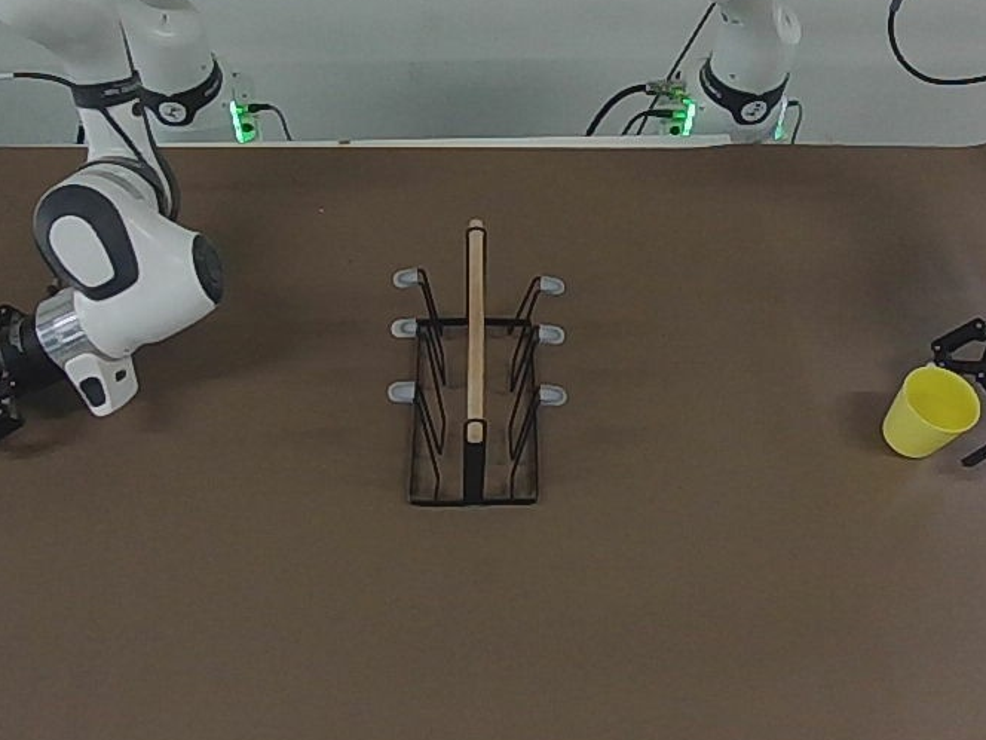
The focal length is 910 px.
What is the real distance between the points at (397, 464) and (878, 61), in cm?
153.8
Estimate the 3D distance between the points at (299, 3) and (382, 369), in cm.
101.6
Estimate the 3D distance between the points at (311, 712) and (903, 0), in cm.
175.4
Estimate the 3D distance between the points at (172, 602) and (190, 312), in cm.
27.9
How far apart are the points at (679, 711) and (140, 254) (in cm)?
65.0
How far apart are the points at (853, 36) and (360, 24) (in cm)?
102.0
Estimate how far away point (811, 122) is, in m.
2.097
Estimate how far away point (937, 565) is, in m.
0.910
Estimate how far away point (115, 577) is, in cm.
89.1
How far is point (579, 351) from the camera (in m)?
1.056
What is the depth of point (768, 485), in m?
0.964
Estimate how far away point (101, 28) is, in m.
0.825
